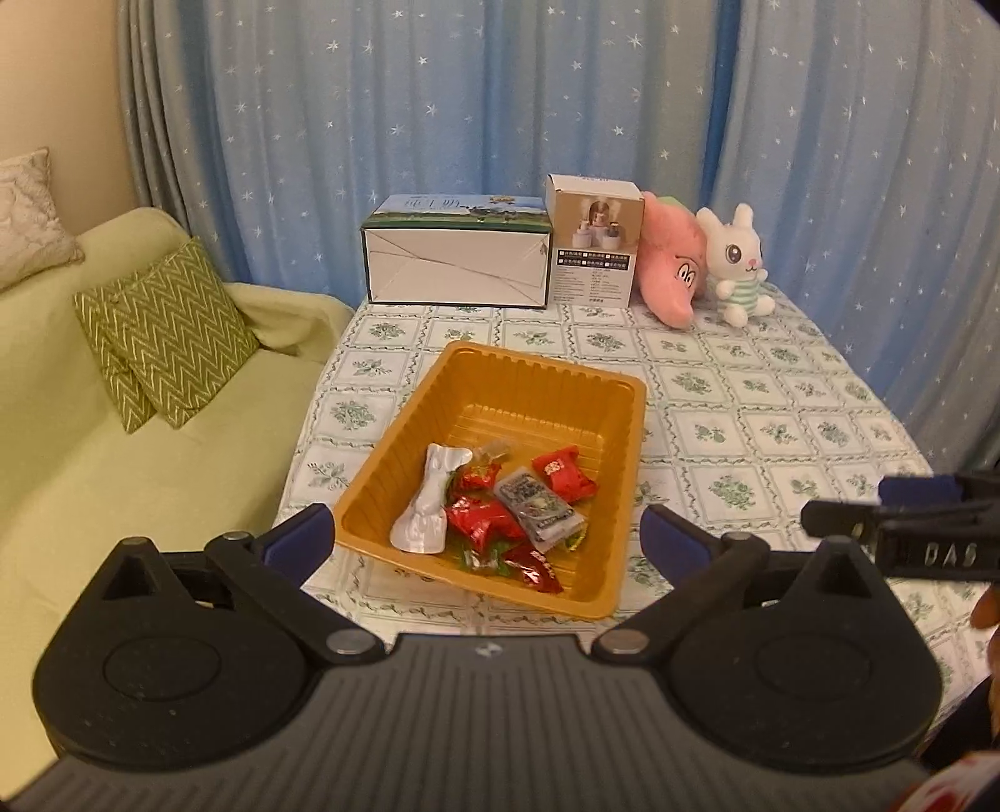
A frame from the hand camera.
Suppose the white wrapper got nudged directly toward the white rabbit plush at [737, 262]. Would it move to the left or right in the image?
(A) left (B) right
B

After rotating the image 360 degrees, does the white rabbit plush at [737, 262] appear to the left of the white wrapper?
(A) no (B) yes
A

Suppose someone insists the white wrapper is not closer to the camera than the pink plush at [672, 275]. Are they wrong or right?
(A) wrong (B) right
A

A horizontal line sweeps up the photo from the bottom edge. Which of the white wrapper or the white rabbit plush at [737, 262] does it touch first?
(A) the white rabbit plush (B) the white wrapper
B

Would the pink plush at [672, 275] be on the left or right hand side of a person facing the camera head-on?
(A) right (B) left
B

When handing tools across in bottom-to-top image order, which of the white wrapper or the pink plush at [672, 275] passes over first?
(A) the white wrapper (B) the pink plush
A

